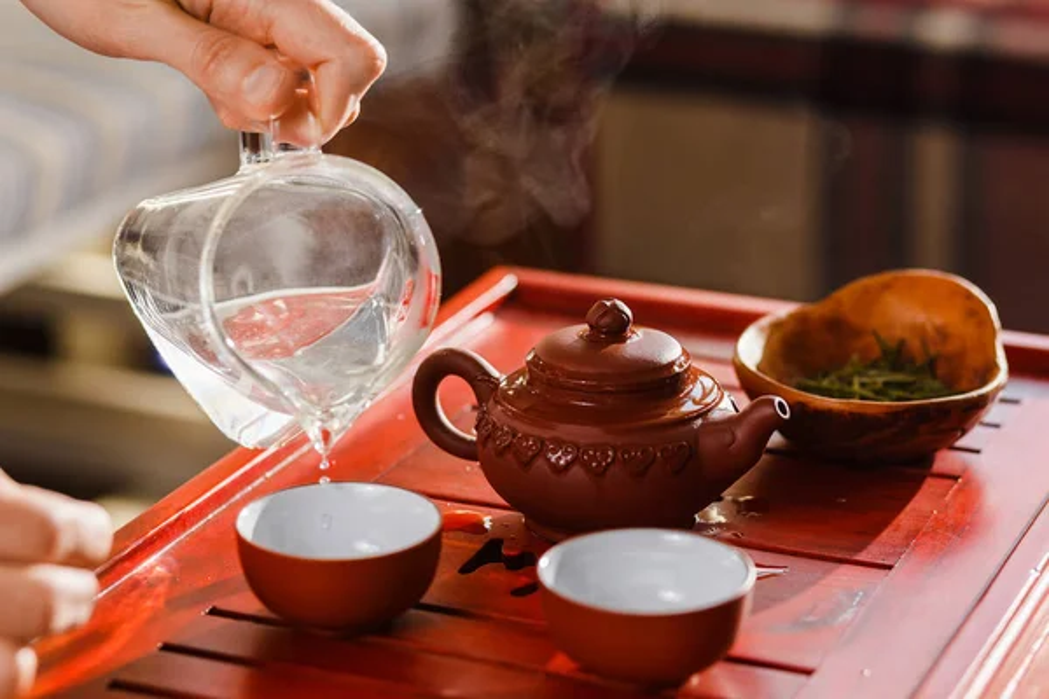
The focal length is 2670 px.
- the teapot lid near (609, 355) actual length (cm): 5.2
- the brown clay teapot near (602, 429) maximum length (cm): 11.5
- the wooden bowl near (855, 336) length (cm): 10.1
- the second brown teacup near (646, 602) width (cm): 6.2
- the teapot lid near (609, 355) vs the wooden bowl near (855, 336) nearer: teapot lid
